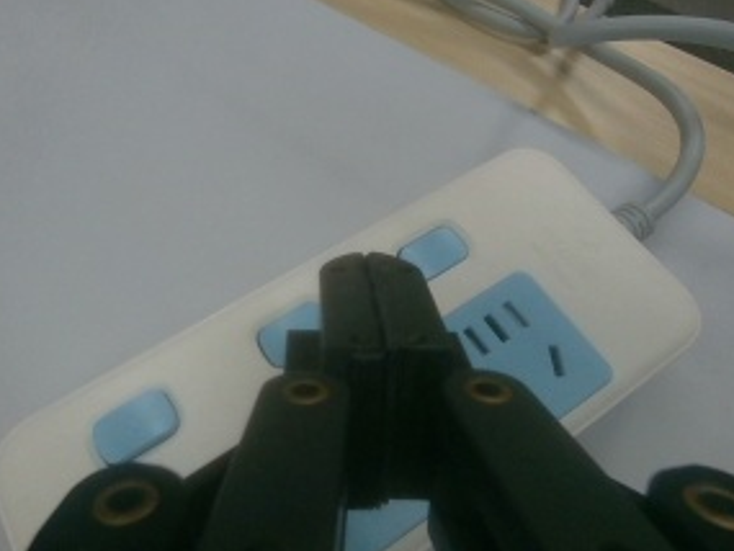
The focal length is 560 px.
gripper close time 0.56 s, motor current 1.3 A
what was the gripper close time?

0.56 s

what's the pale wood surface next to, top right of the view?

The pale wood is next to the light grey-blue surface, with grey cable lying over it.

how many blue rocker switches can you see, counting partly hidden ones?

There are three blue switches in view.

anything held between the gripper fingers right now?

Nothing, the fingers look closed and empty.

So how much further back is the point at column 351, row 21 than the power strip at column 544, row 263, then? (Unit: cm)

I'd say 7.9 centimeters.

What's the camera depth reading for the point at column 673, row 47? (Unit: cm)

I'd estimate 27.6 centimeters.

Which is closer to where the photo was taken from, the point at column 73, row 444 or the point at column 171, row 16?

The point at column 73, row 444.

